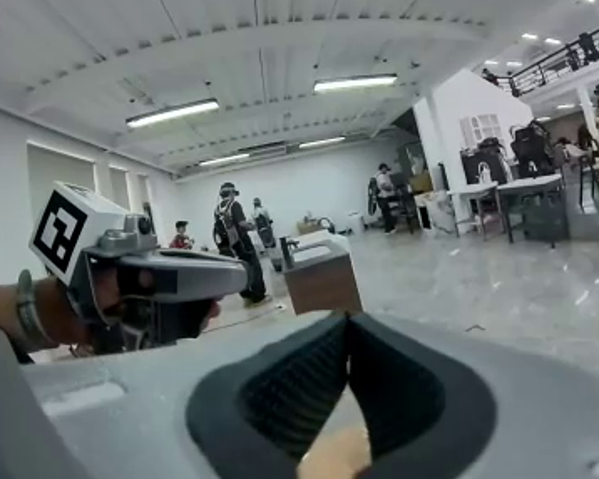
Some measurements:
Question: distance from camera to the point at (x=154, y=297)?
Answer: 0.19 metres

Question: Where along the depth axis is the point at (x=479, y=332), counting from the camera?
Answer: 1.53 metres

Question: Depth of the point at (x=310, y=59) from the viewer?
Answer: 2.63 metres

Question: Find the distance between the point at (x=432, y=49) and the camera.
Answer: 2.54 metres

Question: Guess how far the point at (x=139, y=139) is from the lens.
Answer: 3.74 metres

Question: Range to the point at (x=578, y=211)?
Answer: 1.87 metres

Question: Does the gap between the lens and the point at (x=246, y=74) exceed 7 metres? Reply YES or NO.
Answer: NO

